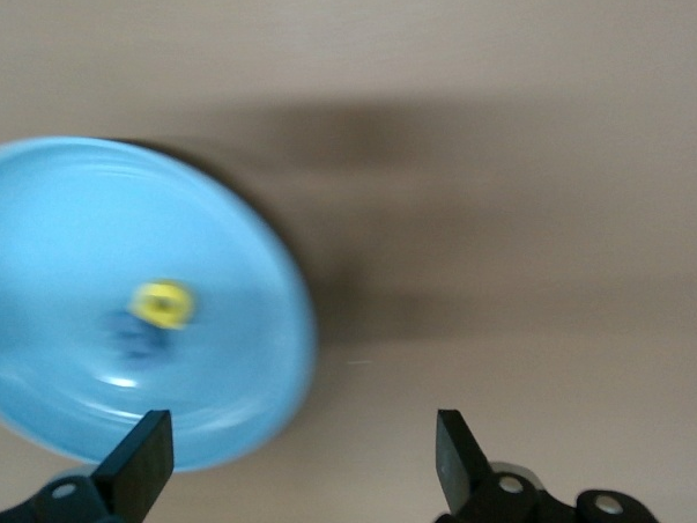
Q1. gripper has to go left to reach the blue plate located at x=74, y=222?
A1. Yes.

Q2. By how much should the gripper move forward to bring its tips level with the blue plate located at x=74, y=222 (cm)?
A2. 6.8 cm.

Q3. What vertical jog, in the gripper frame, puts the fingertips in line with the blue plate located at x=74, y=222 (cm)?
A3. Up by 7.1 cm.

